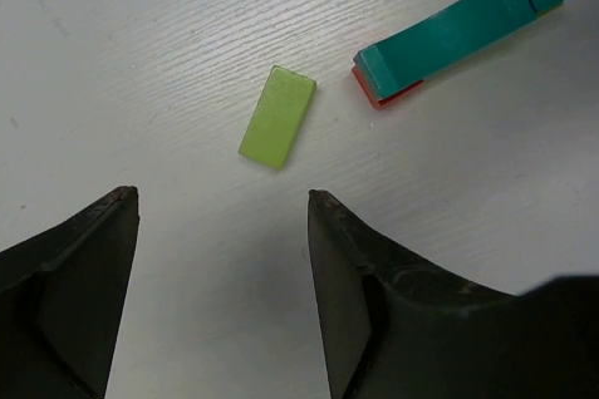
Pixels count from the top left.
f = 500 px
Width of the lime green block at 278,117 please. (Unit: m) 0.026 m.
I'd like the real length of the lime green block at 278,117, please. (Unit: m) 0.051 m.
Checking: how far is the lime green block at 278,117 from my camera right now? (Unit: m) 0.258 m.
